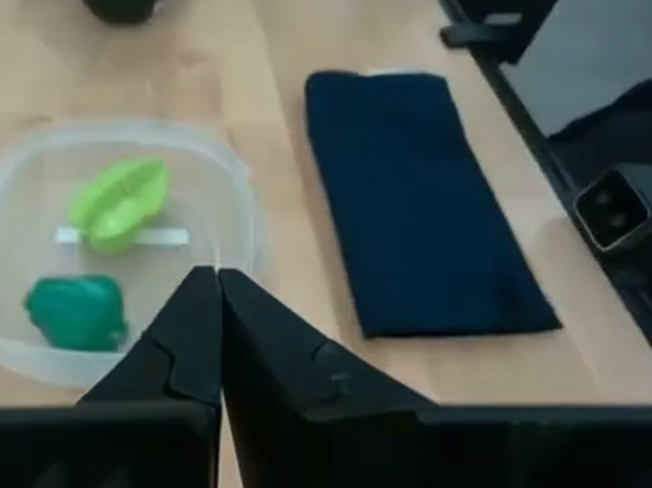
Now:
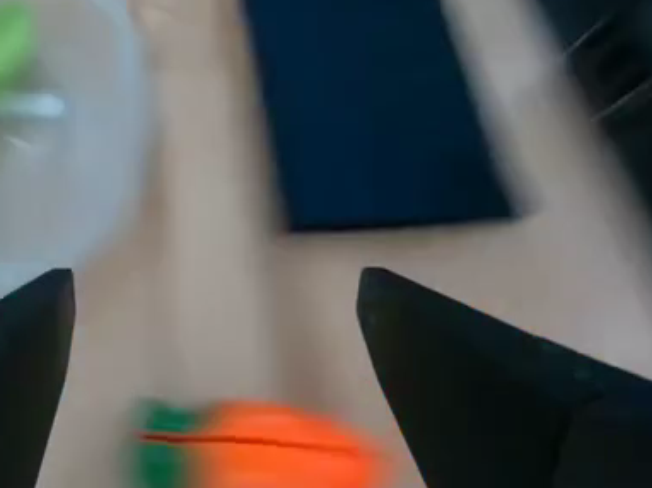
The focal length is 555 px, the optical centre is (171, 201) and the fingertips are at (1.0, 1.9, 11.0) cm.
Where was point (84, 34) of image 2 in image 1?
[205, 184]
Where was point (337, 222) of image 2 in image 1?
[406, 330]
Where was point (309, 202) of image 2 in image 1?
[384, 314]
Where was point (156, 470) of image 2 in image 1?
out of view
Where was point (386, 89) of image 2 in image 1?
[437, 227]
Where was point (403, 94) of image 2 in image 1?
[451, 231]
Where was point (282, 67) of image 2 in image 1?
[353, 211]
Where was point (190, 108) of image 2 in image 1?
[284, 240]
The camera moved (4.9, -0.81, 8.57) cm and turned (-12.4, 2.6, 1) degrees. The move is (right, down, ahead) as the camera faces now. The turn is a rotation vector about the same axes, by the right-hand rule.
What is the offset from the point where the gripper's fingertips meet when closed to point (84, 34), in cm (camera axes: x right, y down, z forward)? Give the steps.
Same point in image 1: (205, 184)
Lens distortion: small
Corrected for the turn = (205, 184) rotated by (12.4, -2.6, -1) degrees = (179, 61)
Shift in x = 179 - 84 = 95 px
Pixels from centre = 179 - 171 = 8 px
Depth = (focal length * move right - pixels from centre * move ahead) / shift = (555 * 4.9 - 8 * 8.57) / 95 = (2719.5 - 68.56) / 95 = 2650.94 / 95 = 27.9 cm
Right of the camera = (x - centre x) * depth / focal length = (84 - 171) * 27.9 / 555 = -4.4 cm
Down from the camera = (y - centre y) * depth / focal length = (34 - 201) * 27.9 / 555 = -8.4 cm
From the fingertips = (right, down, depth) - fingertips = (-4.4, -8.4, 27.9) - (1.0, 1.9, 11.0) = (-5.4, -10.3, 16.9) cm
Would closing now pinch that exact spot? no
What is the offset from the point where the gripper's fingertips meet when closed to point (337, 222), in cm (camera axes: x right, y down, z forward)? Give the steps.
Same point in image 1: (406, 330)
Lens distortion: small, but the parallax is too slight for a reliable depth
Estimated depth ≈ 24.2 cm
Right of the camera = (x - centre x) * depth / focal length = (337 - 171) * 24.2 / 555 = 7.2 cm
Down from the camera = (y - centre y) * depth / focal length = (222 - 201) * 24.2 / 555 = 0.9 cm
From the fingertips = (right, down, depth) - fingertips = (7.2, 0.9, 24.2) - (1.0, 1.9, 11.0) = (6.2, -1.0, 13.2) cm
Would closing now pinch that exact spot? no
